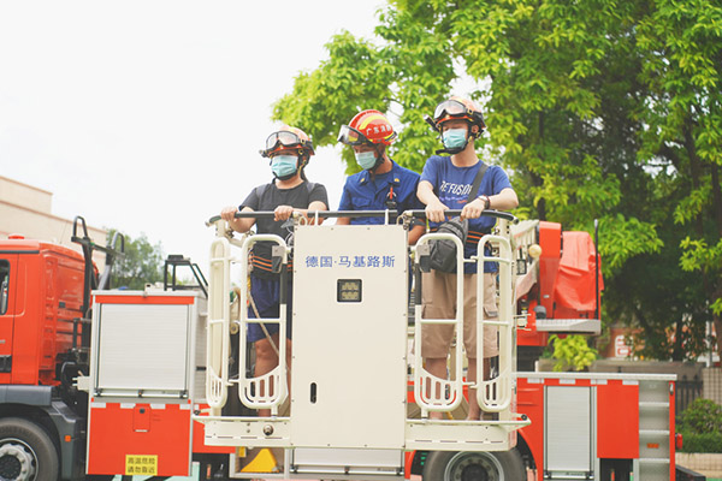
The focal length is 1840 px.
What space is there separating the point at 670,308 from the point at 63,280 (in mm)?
23957

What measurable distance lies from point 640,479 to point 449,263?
8363mm

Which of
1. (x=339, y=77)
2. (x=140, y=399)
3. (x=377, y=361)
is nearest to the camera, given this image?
(x=377, y=361)

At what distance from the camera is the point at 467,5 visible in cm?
3672

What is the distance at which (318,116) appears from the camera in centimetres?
3528

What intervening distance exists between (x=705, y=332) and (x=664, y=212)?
507 centimetres

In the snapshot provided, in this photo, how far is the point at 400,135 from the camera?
34.0 metres

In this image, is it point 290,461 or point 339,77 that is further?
point 339,77

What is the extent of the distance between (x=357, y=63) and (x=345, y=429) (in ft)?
80.2

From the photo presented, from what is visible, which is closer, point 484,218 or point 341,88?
point 484,218

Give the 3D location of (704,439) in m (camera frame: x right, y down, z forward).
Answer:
(5.96, 3.46, 31.98)

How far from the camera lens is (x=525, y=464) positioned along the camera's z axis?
19.9 meters

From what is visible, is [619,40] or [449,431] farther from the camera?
[619,40]

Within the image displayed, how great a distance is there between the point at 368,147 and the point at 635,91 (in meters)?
27.3

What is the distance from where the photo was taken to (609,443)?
19594mm

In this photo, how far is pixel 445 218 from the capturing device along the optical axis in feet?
40.5

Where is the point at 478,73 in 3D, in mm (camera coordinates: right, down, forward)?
(2167, -3078, 34031)

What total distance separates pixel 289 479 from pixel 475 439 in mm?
1366

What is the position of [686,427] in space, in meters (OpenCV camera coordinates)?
(6.08, 3.49, 34.41)

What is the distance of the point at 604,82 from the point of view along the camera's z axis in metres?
39.0

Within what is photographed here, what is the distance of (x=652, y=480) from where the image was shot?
19.7m

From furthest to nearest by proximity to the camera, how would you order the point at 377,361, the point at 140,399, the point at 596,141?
1. the point at 596,141
2. the point at 140,399
3. the point at 377,361

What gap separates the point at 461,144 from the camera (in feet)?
43.3
